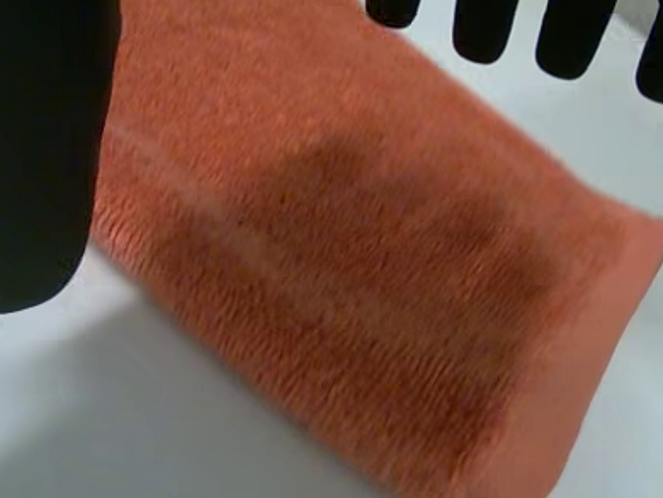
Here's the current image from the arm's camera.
**Question:** which of pixel <225, 396> and pixel <640, 22> does the camera see from farther away
Options: pixel <225, 396> | pixel <640, 22>
**Answer:** pixel <640, 22>

**Question:** What's the depth of pixel <186, 308> in this frame?
Options: 0.173 m | 0.375 m
**Answer:** 0.173 m

**Question:** I'd like the distance from the camera to pixel <172, 439>.
Options: 0.473 m | 0.145 m | 0.262 m | 0.080 m
**Answer:** 0.145 m

**Question:** How distant is pixel <391, 458> from pixel <645, 356>?
Options: 0.220 m | 0.125 m
**Answer:** 0.125 m

**Question:** Estimate, in the real 3D scene, the distance from pixel <249, 395> to pixel <640, 22>.
Options: 0.560 m | 0.284 m
**Answer:** 0.560 m

**Question:** Could you check which is nearer to the camera, pixel <645, 356> or pixel <391, 458>?
Options: pixel <391, 458> | pixel <645, 356>
**Answer:** pixel <391, 458>

**Question:** What's the z-distance of pixel <249, 395> from the camera?
Options: 0.163 m | 0.074 m
**Answer:** 0.163 m

